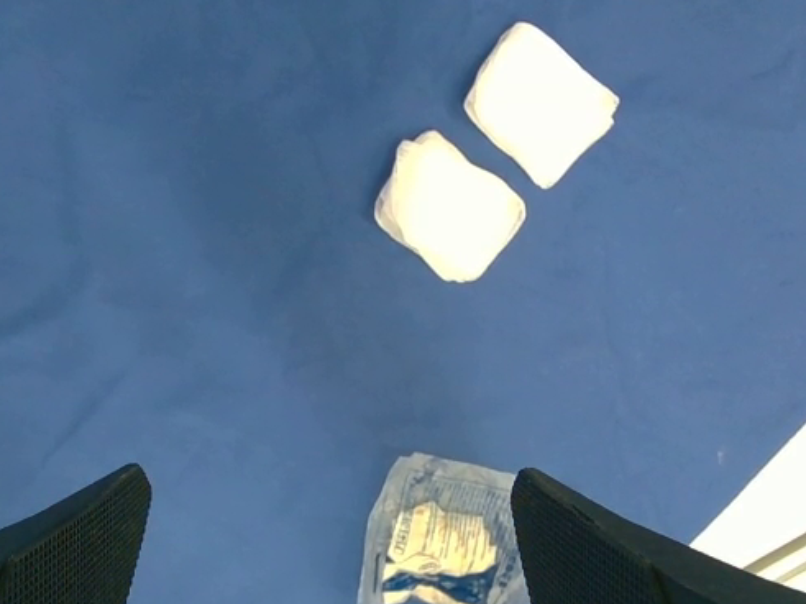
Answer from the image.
Which vertical edge of the frame is not the closest one to the white gauze square near <532, 99>, left or right?
left
If someone accidentally deleted half the image and the white gauze square near <532, 99> vanished, which half went, left or right?
right
